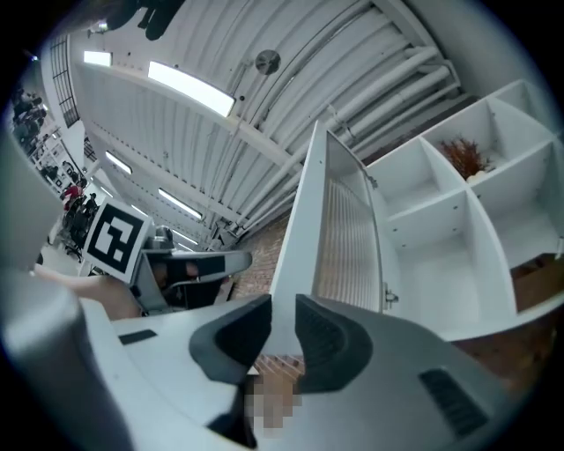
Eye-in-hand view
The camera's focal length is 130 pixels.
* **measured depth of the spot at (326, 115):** 108.7 centimeters
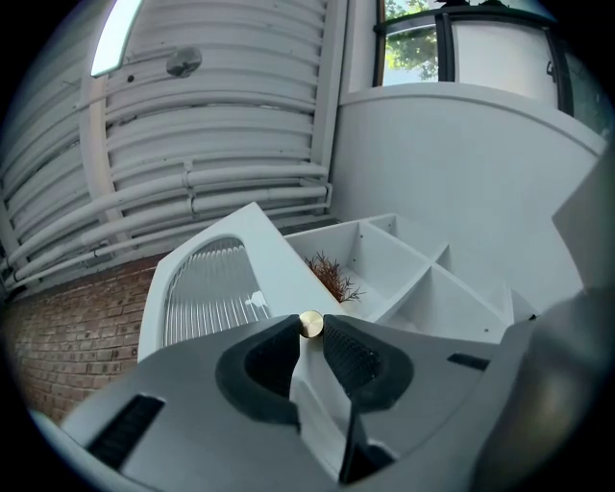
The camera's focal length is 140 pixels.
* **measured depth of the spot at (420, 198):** 70.9 centimeters
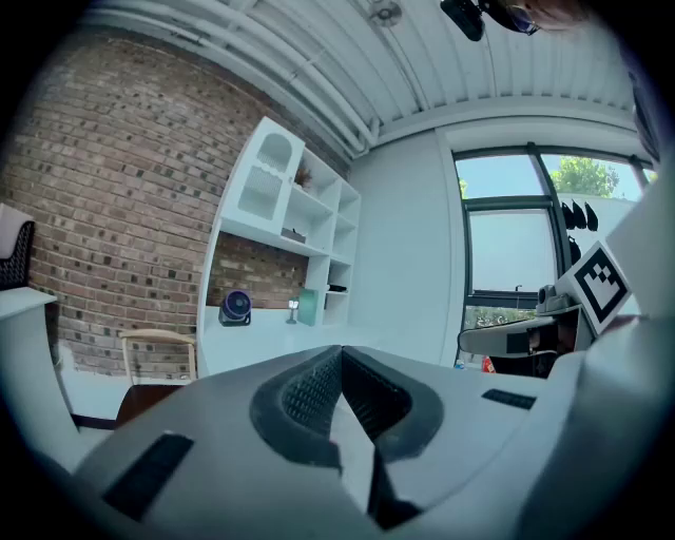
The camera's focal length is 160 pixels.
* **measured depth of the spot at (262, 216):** 72.5 centimeters
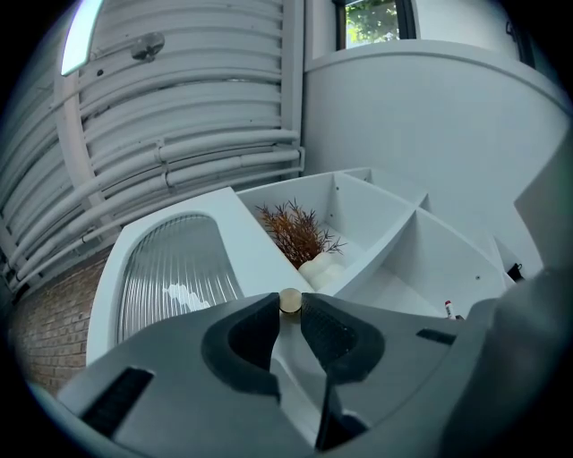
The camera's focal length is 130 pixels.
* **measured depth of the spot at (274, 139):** 86.8 centimeters
